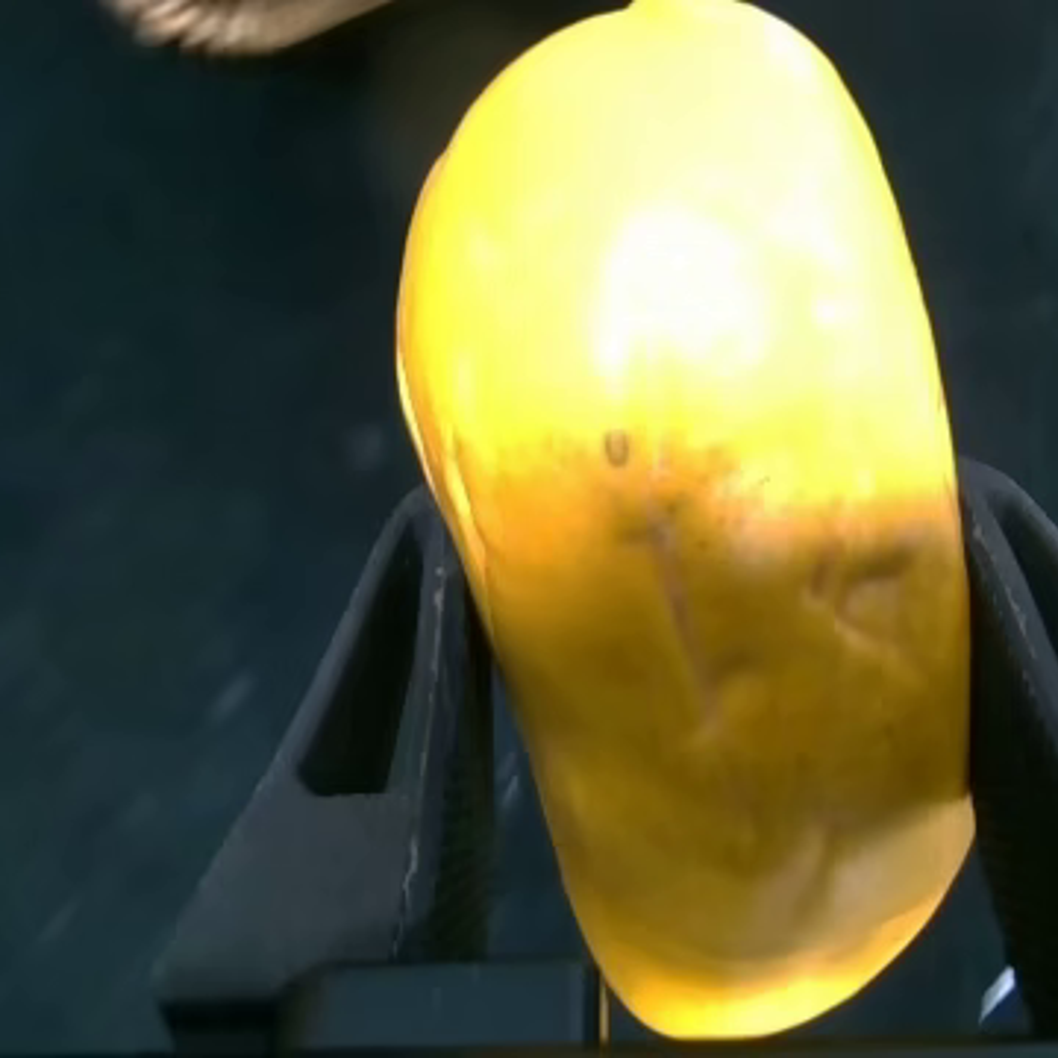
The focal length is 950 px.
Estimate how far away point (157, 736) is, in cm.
16.0
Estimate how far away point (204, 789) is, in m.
0.162
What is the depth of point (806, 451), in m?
0.077
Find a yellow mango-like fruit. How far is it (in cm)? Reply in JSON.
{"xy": [668, 371], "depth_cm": 7.4}
